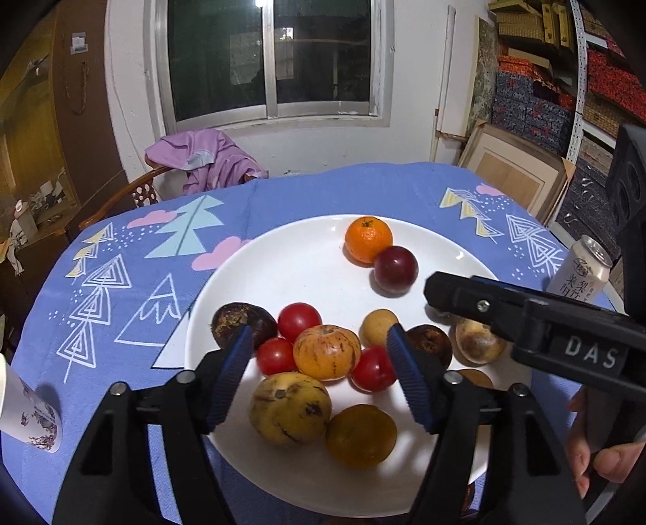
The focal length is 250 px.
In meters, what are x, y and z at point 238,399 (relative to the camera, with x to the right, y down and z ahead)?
(-0.052, 0.086, 0.138)

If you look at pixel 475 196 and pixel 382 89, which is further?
pixel 382 89

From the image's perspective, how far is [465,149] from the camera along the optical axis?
113.5 cm

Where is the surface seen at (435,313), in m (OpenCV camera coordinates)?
(0.100, 0.041, 0.194)

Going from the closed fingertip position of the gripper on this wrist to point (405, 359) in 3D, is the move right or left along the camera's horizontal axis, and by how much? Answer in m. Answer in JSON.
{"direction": "right", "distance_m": 0.035}

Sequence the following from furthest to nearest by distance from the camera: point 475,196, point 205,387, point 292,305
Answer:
point 475,196, point 292,305, point 205,387

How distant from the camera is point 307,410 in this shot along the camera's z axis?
0.10 meters

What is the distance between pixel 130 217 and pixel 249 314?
34.9 centimetres

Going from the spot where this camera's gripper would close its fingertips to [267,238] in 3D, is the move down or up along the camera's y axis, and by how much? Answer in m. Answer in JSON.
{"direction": "up", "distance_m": 0.061}

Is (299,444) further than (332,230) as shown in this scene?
No

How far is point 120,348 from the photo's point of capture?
0.553ft

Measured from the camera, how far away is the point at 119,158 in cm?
85.6

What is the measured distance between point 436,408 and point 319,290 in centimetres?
16.2

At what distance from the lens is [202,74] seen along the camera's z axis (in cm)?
85.9

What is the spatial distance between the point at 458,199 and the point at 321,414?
37.8 centimetres

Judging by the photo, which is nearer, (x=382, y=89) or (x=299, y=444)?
(x=299, y=444)

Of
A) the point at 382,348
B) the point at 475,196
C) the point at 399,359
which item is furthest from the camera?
the point at 475,196

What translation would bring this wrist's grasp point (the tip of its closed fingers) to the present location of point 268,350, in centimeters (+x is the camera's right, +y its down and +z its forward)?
(-3.1, 1.7, 1.4)

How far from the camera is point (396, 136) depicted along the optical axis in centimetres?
115.0

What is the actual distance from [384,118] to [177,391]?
1.38 metres

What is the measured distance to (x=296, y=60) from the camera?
90.5 centimetres

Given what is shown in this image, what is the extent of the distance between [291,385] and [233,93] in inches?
52.29

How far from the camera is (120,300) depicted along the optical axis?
210 millimetres

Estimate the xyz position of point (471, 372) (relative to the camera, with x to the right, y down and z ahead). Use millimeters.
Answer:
(95, 66, 123)

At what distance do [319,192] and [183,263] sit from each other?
21.5 cm

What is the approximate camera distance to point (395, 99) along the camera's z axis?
101.4 cm

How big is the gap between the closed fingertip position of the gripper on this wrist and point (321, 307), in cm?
7.5
